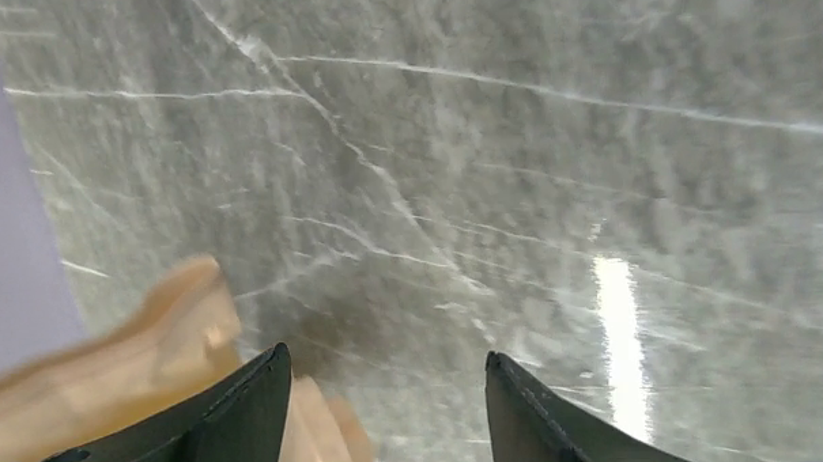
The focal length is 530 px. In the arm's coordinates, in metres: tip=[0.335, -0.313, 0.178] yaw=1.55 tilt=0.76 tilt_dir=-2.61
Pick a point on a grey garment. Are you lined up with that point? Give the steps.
Grey garment: pixel (27, 318)
Spot straight below the gripper: (534, 265)
Error right in the image ≈ -0.423 m
Error up in the image ≈ -0.078 m
Image right, in the arm's axes = (cos(yaw), sin(yaw)) = (cos(1.55), sin(1.55)) = (0.021, 1.000)
Image up, in the arm's axes = (-sin(yaw), cos(yaw)) = (-1.000, 0.021)
Move = error right × image right + error up × image up = -0.423 × (0.021, 1.000) + (-0.078) × (-1.000, 0.021) = (0.069, -0.425) m
New position = tip + move = (0.335, -0.313) + (0.069, -0.425) = (0.404, -0.738) m
Length of the move = √(0.069² + (-0.425)²) = 0.431 m
Lined up (within 0.02 m)? 0.431 ≥ 0.02, so no
